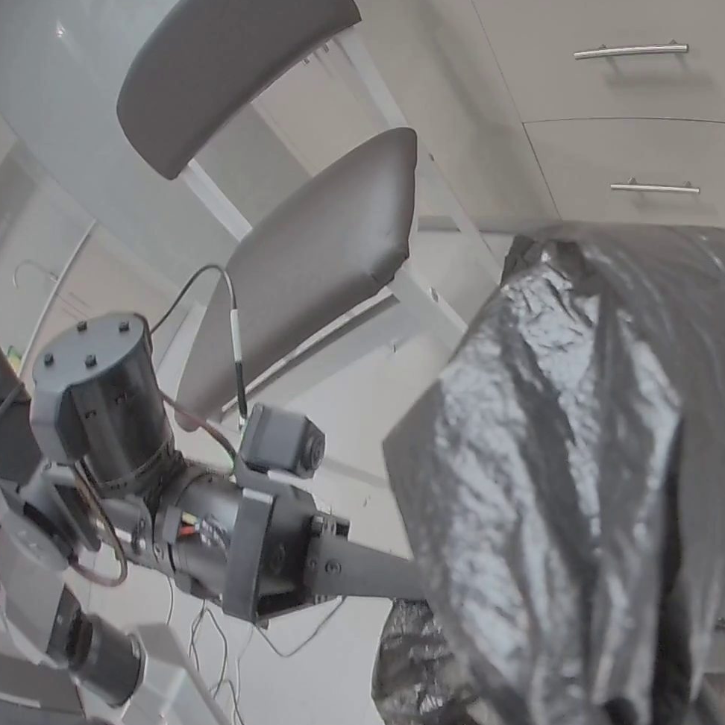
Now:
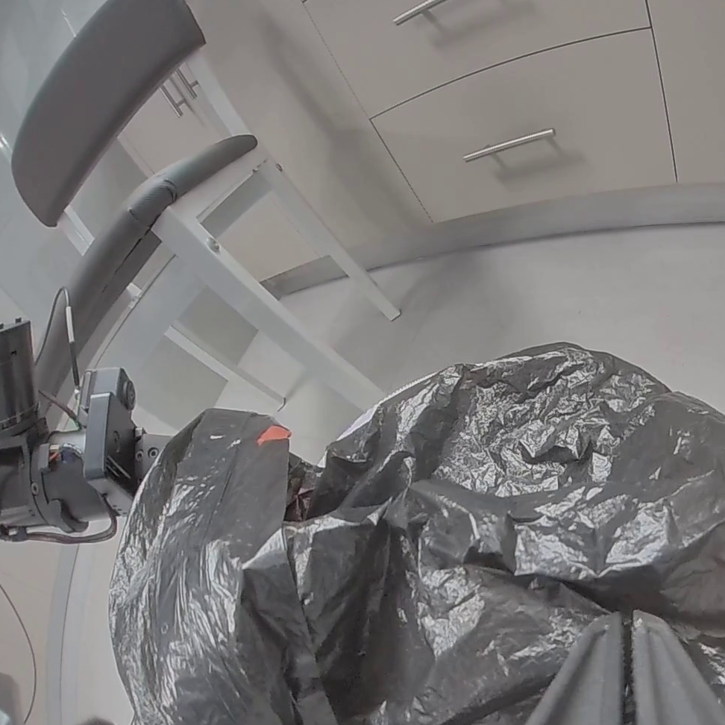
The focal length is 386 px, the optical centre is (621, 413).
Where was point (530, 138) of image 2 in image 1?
[677, 189]
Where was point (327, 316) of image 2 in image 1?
[440, 268]
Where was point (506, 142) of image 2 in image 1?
[653, 185]
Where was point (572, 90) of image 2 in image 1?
[724, 160]
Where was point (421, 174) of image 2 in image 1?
[562, 181]
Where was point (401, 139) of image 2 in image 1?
[550, 149]
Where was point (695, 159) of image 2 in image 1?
out of view
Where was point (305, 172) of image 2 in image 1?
[441, 147]
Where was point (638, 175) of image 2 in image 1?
out of view
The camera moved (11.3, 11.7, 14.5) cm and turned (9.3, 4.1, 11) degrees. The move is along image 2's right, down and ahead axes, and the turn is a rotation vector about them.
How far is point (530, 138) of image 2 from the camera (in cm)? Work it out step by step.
In image 1: (677, 189)
Lens distortion: too large to triangulate
Depth by eye: about 45.9 cm
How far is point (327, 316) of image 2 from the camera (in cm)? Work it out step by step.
In image 1: (440, 268)
Lens distortion: too large to triangulate
Depth by eye: about 79.6 cm
